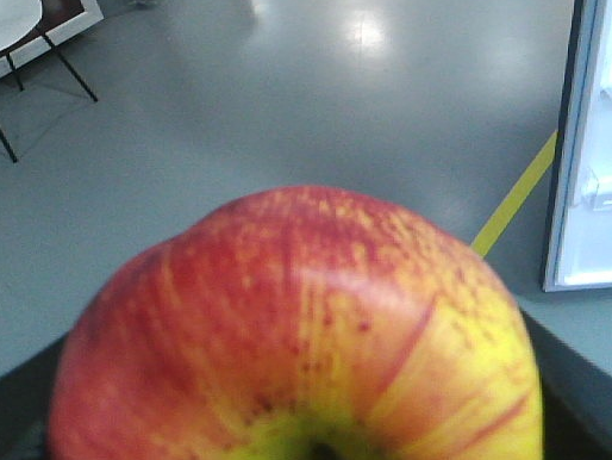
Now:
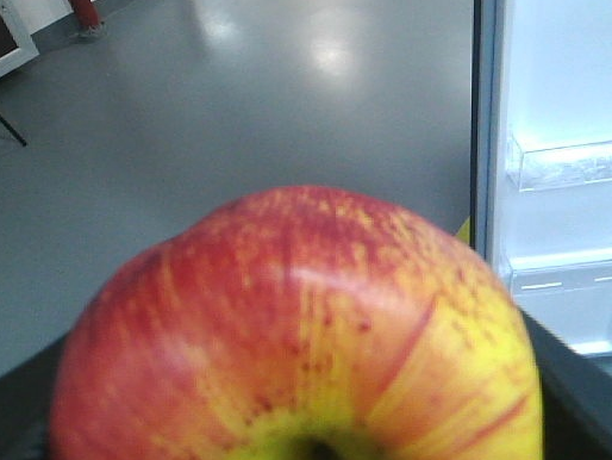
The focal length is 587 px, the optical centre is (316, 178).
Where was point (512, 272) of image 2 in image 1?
[597, 187]
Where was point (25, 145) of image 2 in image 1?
[96, 102]
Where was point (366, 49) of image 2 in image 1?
[419, 15]
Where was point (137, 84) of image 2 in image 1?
[197, 47]
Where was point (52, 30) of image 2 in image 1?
out of view
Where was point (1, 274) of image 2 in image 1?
[86, 213]
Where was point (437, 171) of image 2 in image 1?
[497, 124]
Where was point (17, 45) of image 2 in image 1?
[84, 9]
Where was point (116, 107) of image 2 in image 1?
[179, 68]
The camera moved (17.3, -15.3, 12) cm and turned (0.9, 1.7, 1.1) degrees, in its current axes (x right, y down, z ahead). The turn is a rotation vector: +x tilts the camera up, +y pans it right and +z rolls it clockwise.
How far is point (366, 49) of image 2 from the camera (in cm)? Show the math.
In image 1: (419, 15)
Lens distortion: small
Corrected for the turn = (419, 15) rotated by (-0.9, -1.7, -1.1) degrees = (398, 24)
Parallax in x = 398 - 366 = 32 px
Pixels from centre = 398 - 316 = 82 px
Depth = (focal length × move right - pixels from centre × move ahead) / parallax = (587 × 17.3 - 82 × 12) / 32 = (10155.1 - 984) / 32 = 9171.1 / 32 = 286.6 cm
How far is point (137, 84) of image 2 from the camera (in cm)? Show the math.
In image 1: (197, 47)
Lens distortion: small
Corrected for the turn = (197, 47) rotated by (-0.9, -1.7, -1.1) degrees = (177, 58)
Parallax in x = 177 - 137 = 40 px
Pixels from centre = 177 - 316 = -139 px
Depth = (focal length × move right - pixels from centre × move ahead) / parallax = (587 × 17.3 - (-139) × 12) / 40 = (10155.1 - (-1668)) / 40 = 11823.1 / 40 = 295.6 cm
